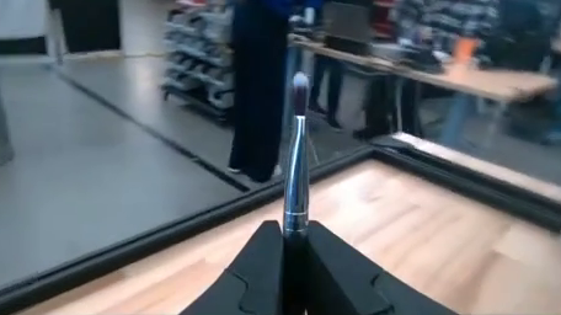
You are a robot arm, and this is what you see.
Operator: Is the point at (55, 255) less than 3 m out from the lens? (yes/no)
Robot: yes
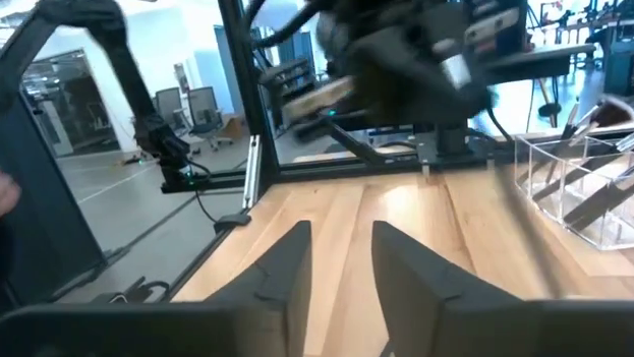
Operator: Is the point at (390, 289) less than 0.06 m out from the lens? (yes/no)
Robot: no
